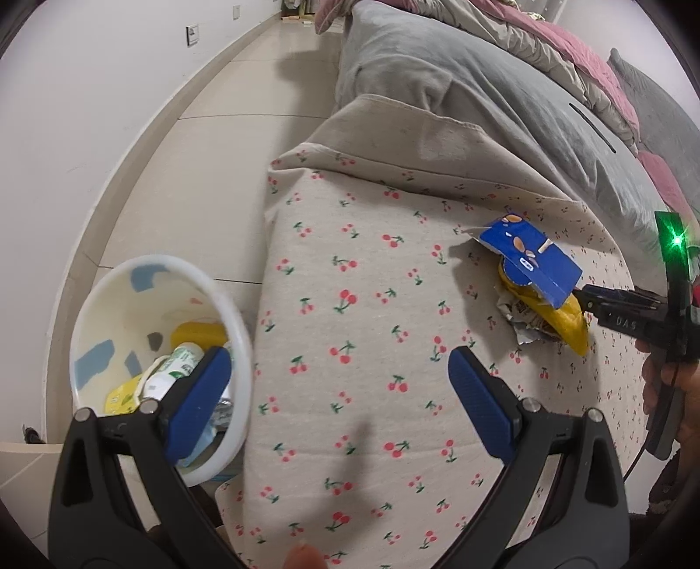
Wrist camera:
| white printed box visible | NO. |
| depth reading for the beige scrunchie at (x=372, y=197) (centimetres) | Not in the image. |
